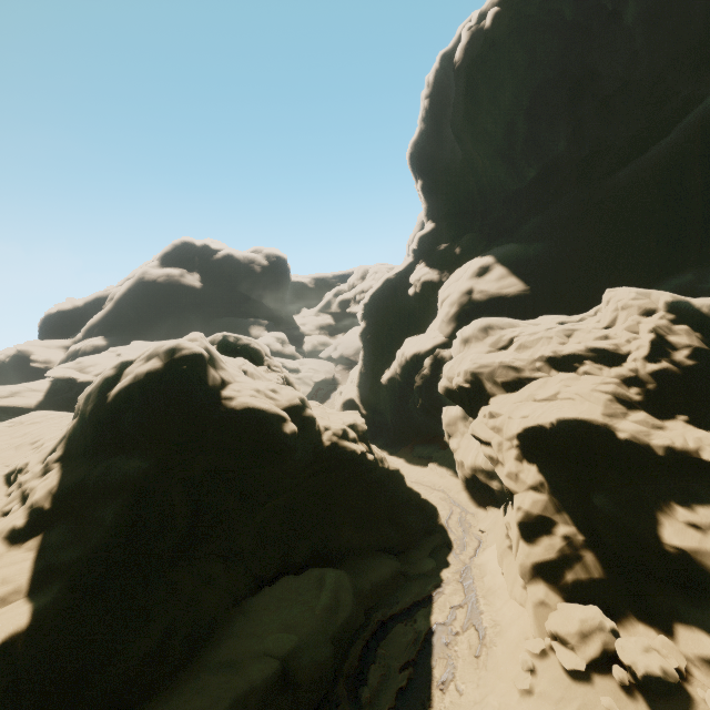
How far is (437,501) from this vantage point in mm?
24266

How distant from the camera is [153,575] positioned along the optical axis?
409 inches

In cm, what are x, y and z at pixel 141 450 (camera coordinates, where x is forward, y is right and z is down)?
(1069, -643, 289)

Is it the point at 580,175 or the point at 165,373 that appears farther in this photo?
the point at 580,175

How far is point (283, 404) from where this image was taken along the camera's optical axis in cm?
1284

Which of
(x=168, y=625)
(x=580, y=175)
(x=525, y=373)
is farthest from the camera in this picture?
(x=580, y=175)

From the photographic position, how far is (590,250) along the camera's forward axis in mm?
27328

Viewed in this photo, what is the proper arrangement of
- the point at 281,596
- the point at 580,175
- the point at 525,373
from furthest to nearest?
the point at 580,175
the point at 525,373
the point at 281,596

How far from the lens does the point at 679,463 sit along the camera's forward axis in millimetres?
11828

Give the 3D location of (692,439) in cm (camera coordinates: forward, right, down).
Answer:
(1188, 1130, 284)

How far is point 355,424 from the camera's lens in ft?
57.5

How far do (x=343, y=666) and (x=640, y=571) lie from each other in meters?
9.71

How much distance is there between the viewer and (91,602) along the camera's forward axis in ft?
28.8

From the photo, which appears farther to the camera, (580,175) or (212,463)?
(580,175)

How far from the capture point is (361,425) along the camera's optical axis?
17750 millimetres

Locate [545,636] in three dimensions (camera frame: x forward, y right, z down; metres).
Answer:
(10.59, 5.67, 8.39)

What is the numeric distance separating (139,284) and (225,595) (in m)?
84.3

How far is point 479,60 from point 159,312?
73.1 meters

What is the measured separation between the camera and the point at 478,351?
67.0ft

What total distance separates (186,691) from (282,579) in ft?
14.1

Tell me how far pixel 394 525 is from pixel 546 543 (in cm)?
768

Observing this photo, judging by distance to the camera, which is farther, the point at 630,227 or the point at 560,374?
the point at 630,227

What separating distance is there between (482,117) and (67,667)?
45.4 metres
